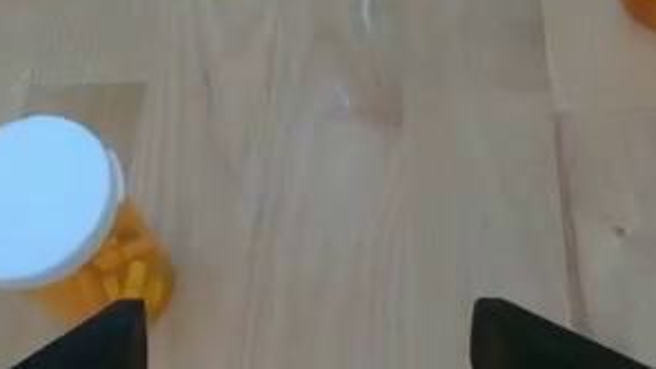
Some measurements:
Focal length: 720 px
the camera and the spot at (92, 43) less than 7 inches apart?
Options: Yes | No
No

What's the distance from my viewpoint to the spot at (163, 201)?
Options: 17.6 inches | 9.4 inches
9.4 inches

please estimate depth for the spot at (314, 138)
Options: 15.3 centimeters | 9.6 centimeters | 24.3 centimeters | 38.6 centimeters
24.3 centimeters

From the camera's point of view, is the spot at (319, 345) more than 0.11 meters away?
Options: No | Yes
Yes

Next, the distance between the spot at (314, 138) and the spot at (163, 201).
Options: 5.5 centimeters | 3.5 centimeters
5.5 centimeters

